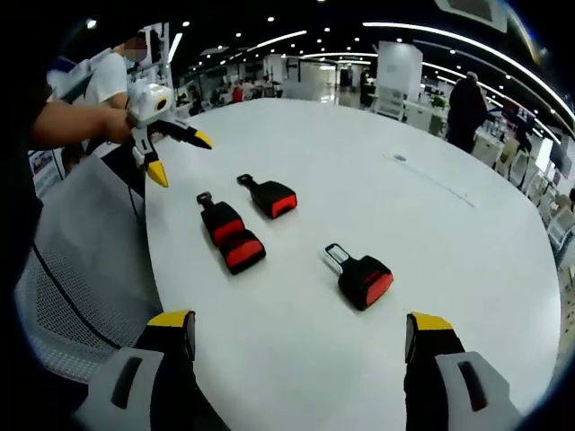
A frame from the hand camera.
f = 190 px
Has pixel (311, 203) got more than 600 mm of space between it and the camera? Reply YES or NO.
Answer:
NO.
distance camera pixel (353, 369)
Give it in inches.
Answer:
5.5 in.
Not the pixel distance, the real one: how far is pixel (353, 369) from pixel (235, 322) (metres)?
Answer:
0.133 m.
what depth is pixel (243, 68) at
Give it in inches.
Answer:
155.4 in.
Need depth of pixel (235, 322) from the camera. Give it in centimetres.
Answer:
18.0 cm.
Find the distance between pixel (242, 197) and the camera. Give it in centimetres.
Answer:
34.1 cm.
